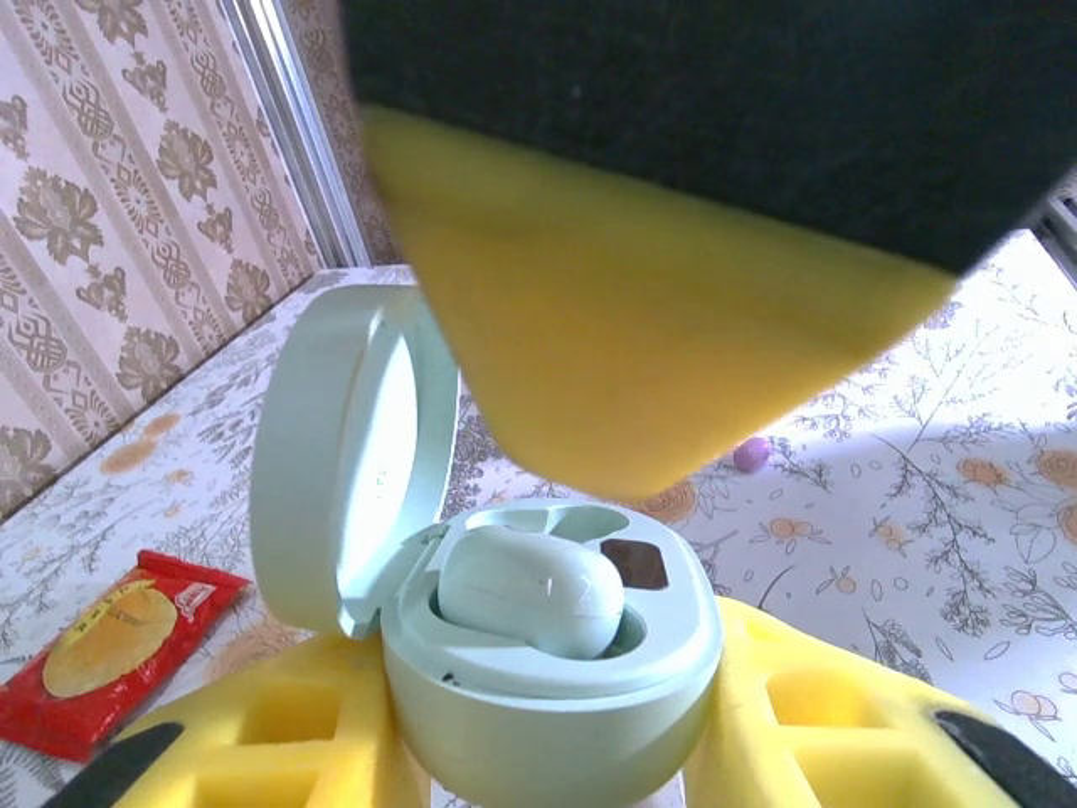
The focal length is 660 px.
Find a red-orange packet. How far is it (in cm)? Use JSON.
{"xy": [73, 694], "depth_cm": 29.9}
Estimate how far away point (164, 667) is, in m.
0.311
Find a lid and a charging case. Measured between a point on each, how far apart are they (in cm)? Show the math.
Lid: pixel (327, 463), depth ≈ 6.4 cm
Charging case: pixel (517, 724), depth ≈ 6.3 cm
Difference across the image ≈ 3.1 cm
Depth difference = 6.4 − 6.3 = 0.1 cm
Total distance = √(difference across the image² + depth difference²) = √(3.1² + 0.1²) = 3.1 cm
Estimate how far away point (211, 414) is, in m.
0.528
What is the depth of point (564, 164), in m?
0.035
